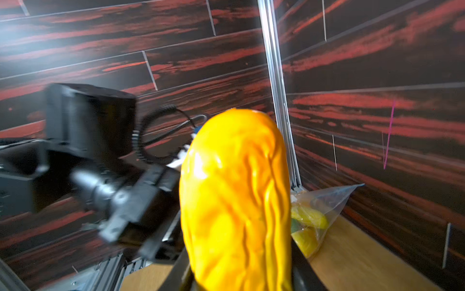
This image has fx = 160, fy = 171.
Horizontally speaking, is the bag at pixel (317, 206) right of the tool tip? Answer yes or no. yes
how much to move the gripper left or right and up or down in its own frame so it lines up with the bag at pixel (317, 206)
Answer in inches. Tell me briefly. Move 7.8 in to the right and 8.5 in down.
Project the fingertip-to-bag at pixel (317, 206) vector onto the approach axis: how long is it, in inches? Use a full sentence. Along the tool axis, the bag at pixel (317, 206) sits beyond the tool tip by 9.1 in.
